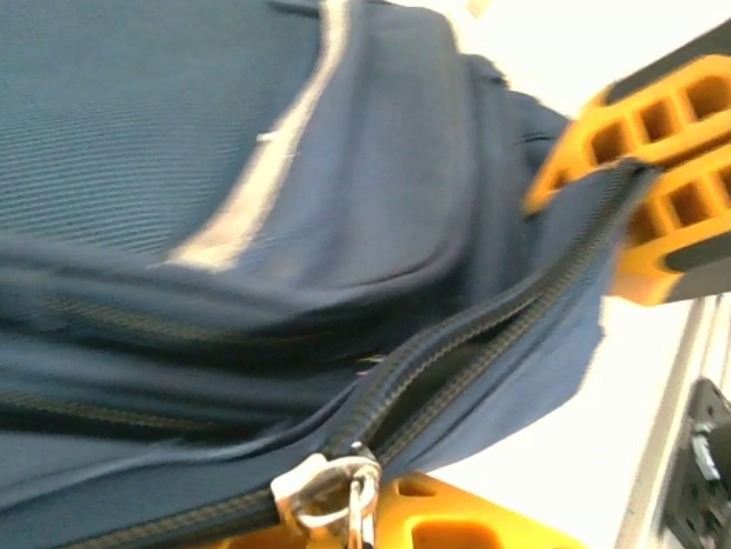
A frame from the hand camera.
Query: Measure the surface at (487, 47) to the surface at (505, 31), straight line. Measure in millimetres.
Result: around 87 millimetres
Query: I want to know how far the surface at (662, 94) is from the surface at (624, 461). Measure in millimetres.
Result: around 359 millimetres
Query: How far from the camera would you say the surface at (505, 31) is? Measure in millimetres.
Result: around 721 millimetres
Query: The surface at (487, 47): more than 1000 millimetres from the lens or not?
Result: no
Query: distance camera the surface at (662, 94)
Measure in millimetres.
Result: around 119 millimetres
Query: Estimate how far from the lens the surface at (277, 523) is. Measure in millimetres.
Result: around 65 millimetres
